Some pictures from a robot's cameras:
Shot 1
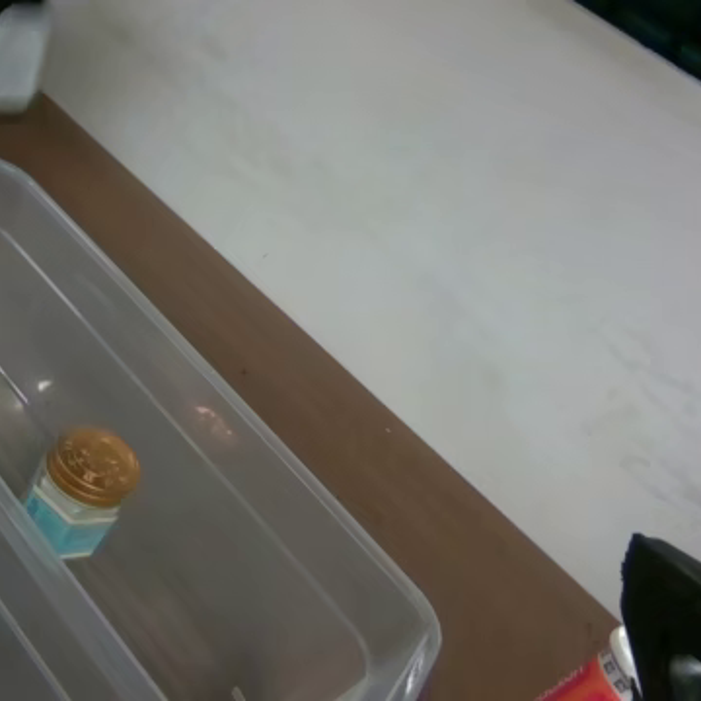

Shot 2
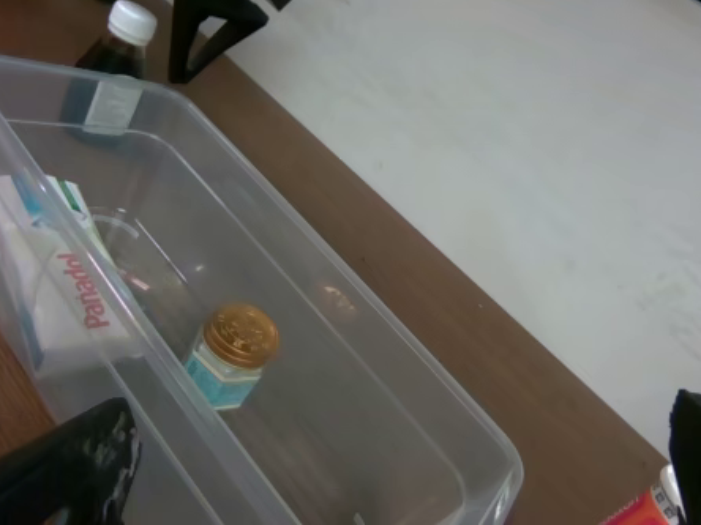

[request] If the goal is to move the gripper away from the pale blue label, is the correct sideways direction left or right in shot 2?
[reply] Right.
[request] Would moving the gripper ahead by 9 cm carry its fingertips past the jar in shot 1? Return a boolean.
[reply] False
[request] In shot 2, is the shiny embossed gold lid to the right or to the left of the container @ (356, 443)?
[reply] Left.
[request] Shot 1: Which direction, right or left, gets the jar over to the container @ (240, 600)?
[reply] Right.
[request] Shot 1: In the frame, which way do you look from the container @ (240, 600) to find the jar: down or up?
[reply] Up.
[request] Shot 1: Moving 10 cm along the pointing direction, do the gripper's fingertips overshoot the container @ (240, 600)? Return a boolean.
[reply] False
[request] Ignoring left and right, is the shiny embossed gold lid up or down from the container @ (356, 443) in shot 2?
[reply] Up.
